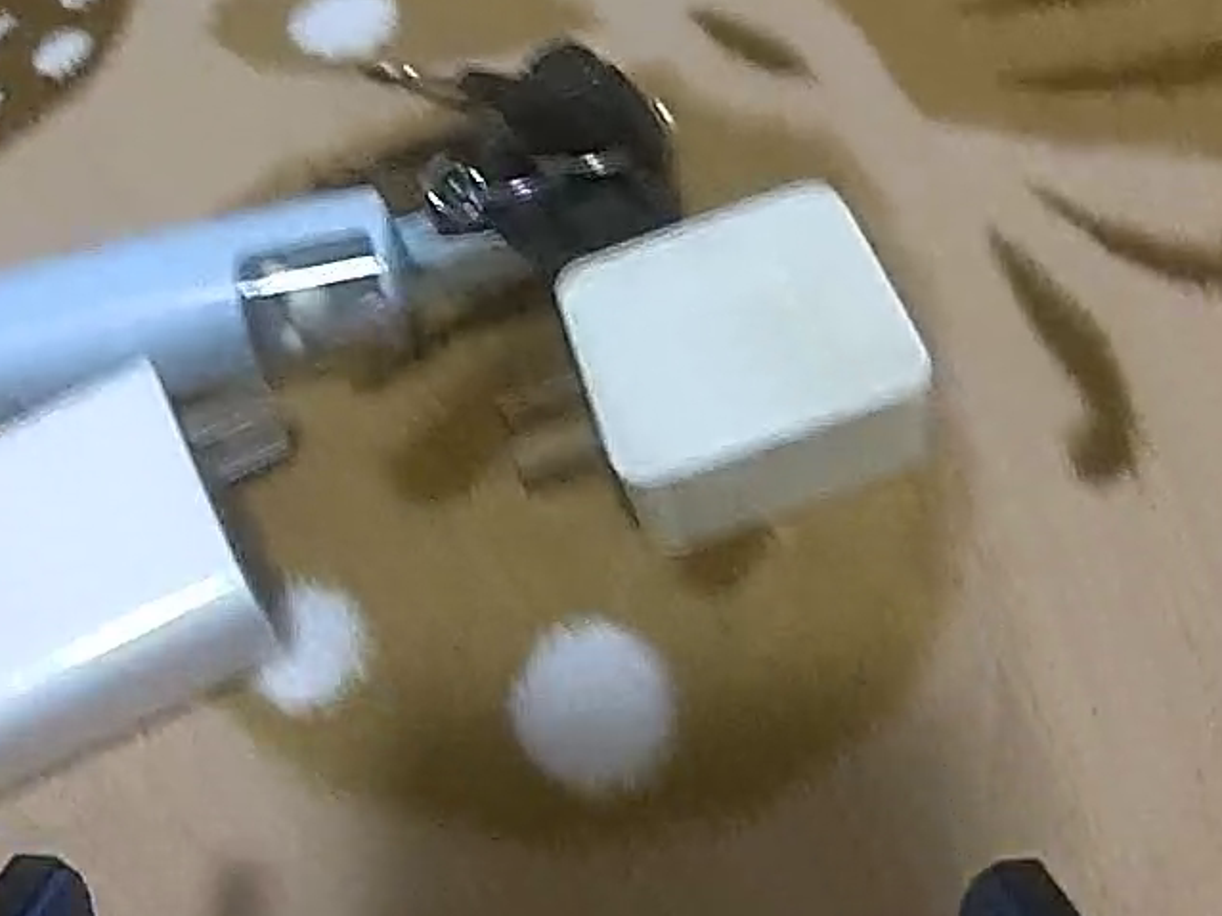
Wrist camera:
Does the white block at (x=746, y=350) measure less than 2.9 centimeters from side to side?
no
